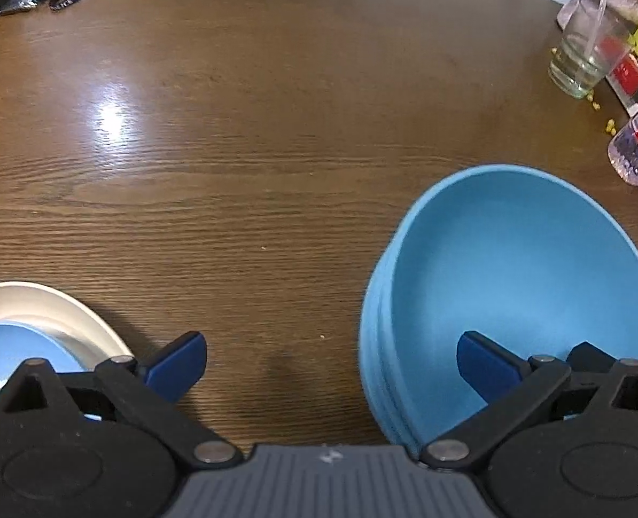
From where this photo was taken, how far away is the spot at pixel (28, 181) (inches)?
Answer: 9.7 in
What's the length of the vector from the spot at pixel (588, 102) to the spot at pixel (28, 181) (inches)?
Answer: 24.1 in
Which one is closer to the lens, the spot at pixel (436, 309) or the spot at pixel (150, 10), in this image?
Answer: the spot at pixel (436, 309)
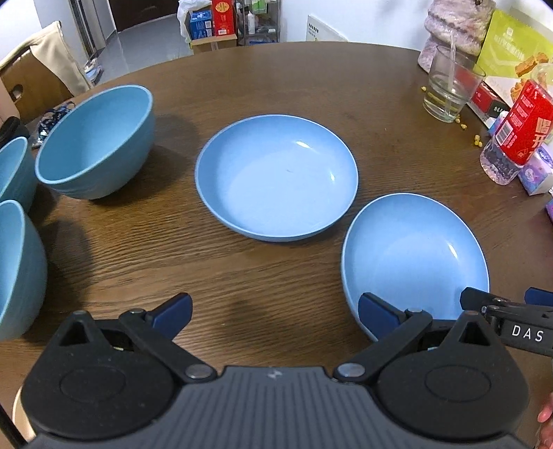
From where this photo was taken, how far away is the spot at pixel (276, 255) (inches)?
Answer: 8.8 in
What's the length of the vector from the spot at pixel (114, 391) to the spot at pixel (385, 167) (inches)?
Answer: 12.0 in
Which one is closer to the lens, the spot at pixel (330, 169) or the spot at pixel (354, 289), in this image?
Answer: the spot at pixel (354, 289)
